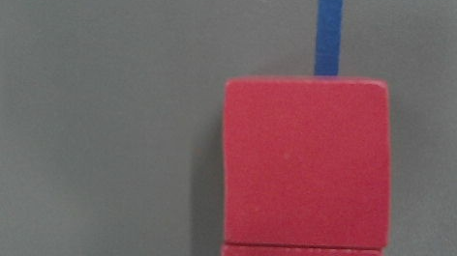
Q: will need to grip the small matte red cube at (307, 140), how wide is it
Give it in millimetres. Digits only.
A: 50
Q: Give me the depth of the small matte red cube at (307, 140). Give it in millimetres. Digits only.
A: 136
